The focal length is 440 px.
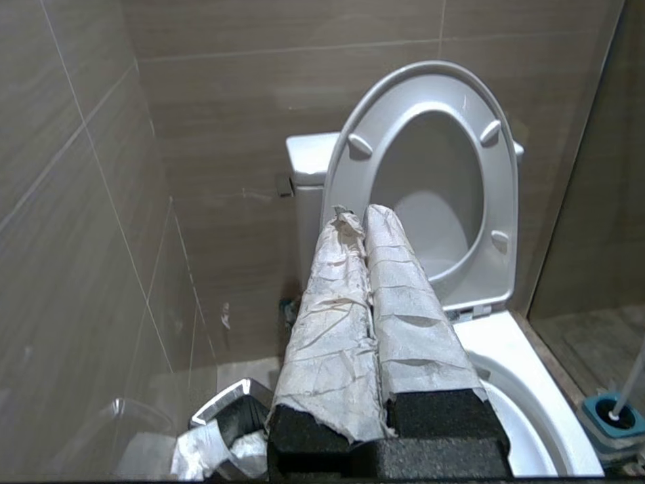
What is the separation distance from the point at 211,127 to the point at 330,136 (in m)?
0.27

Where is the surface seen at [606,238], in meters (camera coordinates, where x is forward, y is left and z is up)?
(1.246, -0.814, 0.009)

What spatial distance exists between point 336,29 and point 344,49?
0.134 feet

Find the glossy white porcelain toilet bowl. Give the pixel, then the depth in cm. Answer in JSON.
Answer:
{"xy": [514, 377], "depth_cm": 78.3}

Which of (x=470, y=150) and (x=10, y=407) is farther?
(x=470, y=150)

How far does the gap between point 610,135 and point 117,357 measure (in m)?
1.16

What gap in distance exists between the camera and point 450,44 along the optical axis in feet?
2.97

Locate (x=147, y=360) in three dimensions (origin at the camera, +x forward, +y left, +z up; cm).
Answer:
(69.9, 28.2, -19.1)

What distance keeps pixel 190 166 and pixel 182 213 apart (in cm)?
12.7

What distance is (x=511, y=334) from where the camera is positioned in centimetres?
85.3

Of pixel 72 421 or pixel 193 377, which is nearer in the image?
pixel 72 421

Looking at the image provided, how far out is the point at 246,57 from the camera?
34.08 inches

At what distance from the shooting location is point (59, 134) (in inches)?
18.79

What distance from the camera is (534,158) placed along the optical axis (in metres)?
1.09

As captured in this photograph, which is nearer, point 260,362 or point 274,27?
point 274,27

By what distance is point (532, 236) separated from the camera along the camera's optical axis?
123.3 cm

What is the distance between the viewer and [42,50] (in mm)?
454

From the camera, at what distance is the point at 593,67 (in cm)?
97.6
